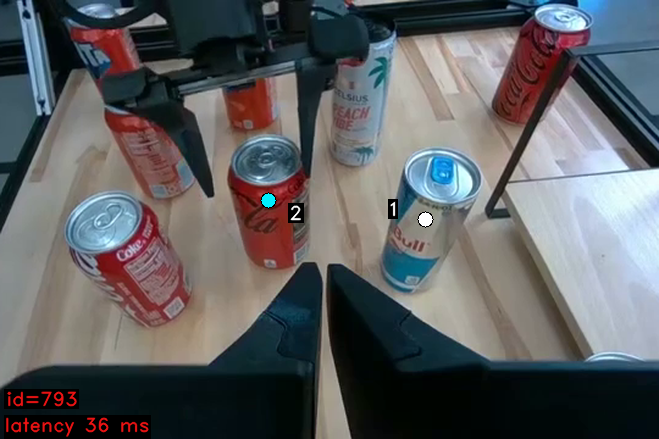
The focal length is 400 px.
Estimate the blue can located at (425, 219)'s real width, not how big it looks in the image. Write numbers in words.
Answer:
Five centimetres
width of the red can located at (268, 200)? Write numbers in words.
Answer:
Six centimetres
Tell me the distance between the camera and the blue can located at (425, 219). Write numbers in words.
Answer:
Twenty-seven centimetres
